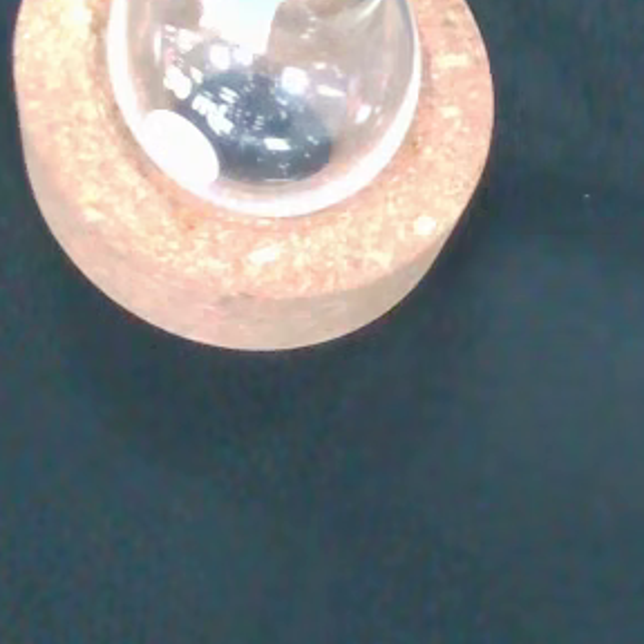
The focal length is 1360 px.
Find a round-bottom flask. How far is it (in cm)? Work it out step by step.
Location: (262, 54)
Opposite edges: (110, 74), (421, 74)
Size in pixels = 421 - 110 = 311 px
True size ~ 5.0 cm
Distance = focal length * true size / size in pixels = 1360 * 5.0 / 311 = 21.9 cm
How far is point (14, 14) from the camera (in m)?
0.248
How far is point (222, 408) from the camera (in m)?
0.241
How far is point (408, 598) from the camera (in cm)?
24.2
